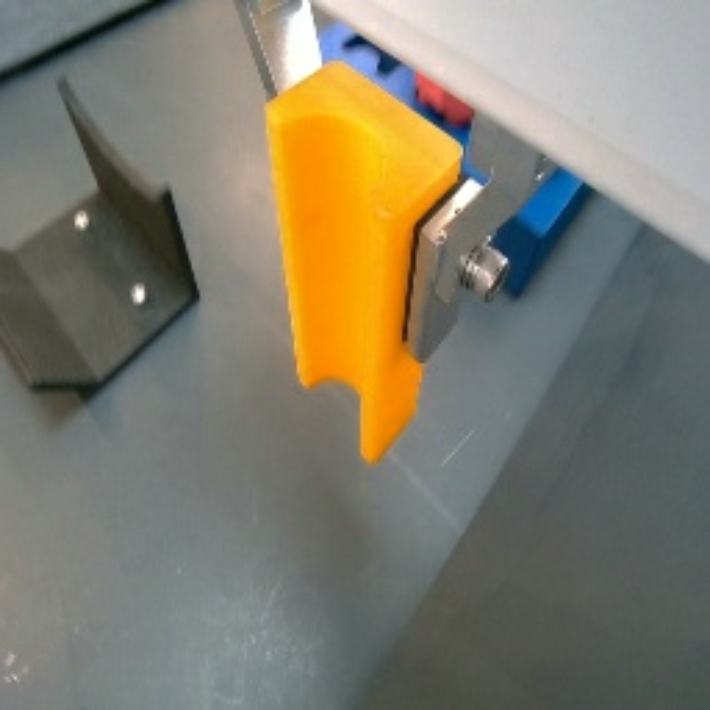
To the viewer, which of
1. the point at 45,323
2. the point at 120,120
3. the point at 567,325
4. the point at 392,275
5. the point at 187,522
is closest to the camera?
the point at 392,275

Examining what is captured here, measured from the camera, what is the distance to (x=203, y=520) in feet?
0.794

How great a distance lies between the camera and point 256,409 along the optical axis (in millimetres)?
272

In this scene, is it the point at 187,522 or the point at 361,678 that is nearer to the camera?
the point at 361,678

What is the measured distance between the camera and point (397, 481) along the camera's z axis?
0.840 feet

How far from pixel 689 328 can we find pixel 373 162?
8.72 inches

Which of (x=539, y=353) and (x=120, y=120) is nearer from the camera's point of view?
(x=539, y=353)

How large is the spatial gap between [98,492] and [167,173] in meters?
0.207

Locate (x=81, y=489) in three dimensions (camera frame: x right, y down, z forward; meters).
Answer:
(-0.152, 0.058, 0.246)

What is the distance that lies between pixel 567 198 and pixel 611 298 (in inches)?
2.53

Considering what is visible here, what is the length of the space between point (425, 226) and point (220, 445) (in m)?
0.191

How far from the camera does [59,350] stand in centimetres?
26.4

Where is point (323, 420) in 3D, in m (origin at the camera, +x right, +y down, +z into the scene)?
(-0.015, 0.030, 0.271)

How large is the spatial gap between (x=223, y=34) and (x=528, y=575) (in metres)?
0.468

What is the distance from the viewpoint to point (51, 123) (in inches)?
14.97

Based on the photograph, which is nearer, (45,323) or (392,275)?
(392,275)

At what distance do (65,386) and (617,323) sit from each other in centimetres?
34.3

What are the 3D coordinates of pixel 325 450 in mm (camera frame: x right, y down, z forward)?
(-13, 43, 262)

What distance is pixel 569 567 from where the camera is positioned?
0.609 feet

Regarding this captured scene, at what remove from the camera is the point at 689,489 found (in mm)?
178

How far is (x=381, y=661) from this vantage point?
216mm

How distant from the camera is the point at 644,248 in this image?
1.056 ft

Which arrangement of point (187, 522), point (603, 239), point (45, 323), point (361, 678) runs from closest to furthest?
1. point (361, 678)
2. point (187, 522)
3. point (45, 323)
4. point (603, 239)
